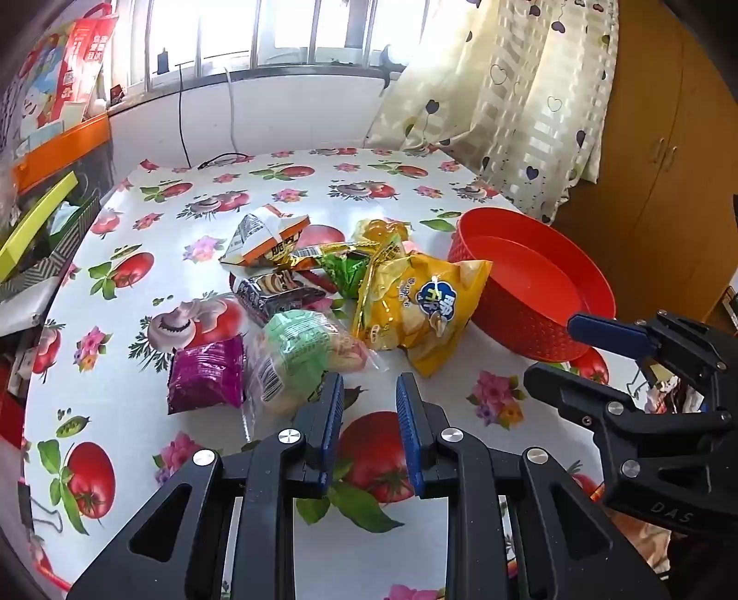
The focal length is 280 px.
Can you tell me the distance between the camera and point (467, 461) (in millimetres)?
66

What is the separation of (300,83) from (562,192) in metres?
0.922

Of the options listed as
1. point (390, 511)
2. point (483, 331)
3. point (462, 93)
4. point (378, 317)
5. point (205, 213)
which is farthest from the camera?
point (462, 93)

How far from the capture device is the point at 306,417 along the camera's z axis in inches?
3.55

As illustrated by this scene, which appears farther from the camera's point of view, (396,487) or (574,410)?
(396,487)

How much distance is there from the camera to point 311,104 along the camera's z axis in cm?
55.6

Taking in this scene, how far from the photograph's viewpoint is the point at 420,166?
1.933ft

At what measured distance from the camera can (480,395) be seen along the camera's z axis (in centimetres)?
21.1

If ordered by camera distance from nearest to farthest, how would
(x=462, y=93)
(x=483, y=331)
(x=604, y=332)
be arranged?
(x=604, y=332)
(x=483, y=331)
(x=462, y=93)

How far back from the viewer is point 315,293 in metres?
0.254

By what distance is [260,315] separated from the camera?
0.208 metres

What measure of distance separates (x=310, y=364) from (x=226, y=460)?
0.331 ft

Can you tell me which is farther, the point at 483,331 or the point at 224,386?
the point at 483,331

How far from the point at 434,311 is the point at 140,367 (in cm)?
25.4

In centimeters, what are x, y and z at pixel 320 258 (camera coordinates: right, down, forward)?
(-4.1, -4.6, 24.8)

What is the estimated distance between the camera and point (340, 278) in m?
0.252

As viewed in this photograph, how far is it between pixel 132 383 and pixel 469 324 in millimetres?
315

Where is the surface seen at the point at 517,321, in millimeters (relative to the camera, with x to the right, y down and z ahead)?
(131, 10, 223)

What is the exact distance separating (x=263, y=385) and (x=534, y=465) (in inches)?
5.66

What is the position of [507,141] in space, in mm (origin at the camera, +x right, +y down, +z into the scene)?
(446, -534, 706)

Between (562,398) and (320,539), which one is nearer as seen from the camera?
(562,398)

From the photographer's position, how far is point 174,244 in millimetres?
300

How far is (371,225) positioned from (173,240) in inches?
10.46
